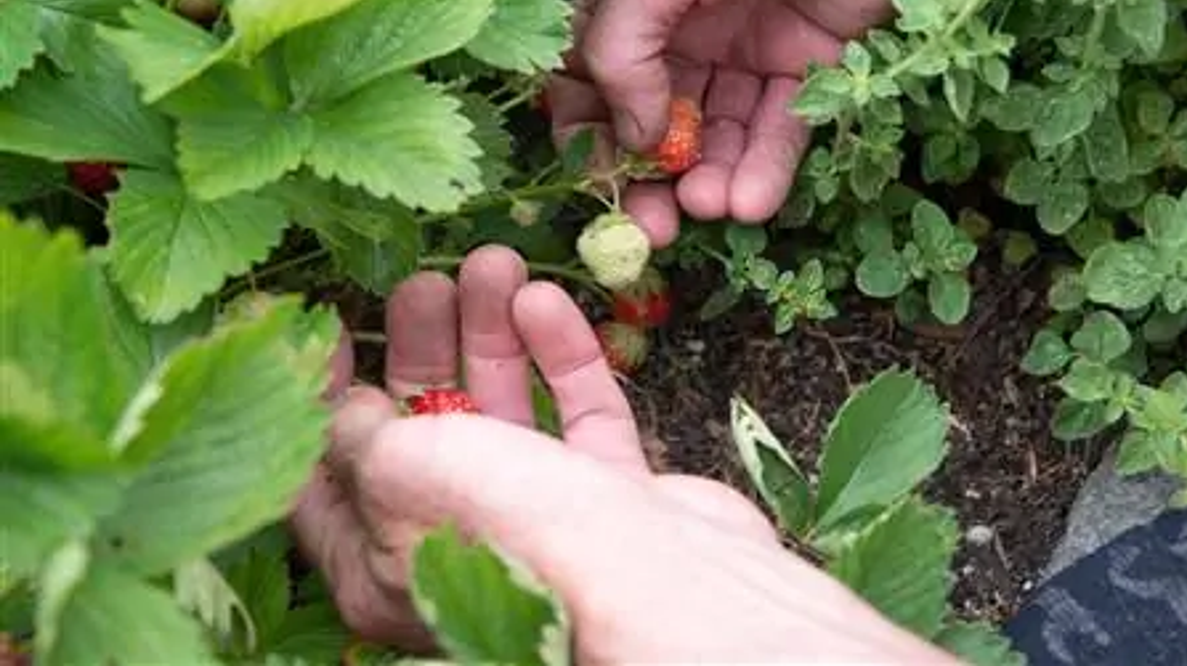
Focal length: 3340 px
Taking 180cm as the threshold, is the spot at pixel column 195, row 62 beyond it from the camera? No.
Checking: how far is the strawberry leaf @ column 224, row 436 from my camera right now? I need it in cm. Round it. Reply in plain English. The distance from the camera to the strawberry leaf @ column 224, row 436 is 90cm.
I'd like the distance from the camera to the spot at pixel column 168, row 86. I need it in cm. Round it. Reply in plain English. The spot at pixel column 168, row 86 lies at roughly 100cm from the camera.
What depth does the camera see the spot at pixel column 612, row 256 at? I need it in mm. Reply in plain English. Along the camera's viewing axis, the spot at pixel column 612, row 256 is 1228mm out.
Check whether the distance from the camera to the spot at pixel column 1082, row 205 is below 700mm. No.
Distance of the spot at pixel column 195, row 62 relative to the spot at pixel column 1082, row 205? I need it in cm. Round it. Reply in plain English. The spot at pixel column 1082, row 205 and the spot at pixel column 195, row 62 are 43cm apart.
